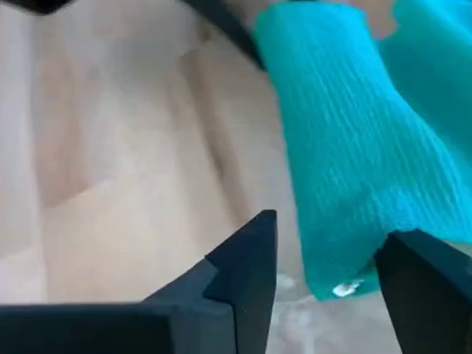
To get the tool pointing straight at the teal-green bandage @ [470, 125], which way do I go and by how much? -> 5.0 centimetres to the right and 2.2 centimetres up
Please estimate how far the teal-green bandage @ [470, 125] lies ahead of the gripper tips along its pointing axis. -> 2.9 centimetres
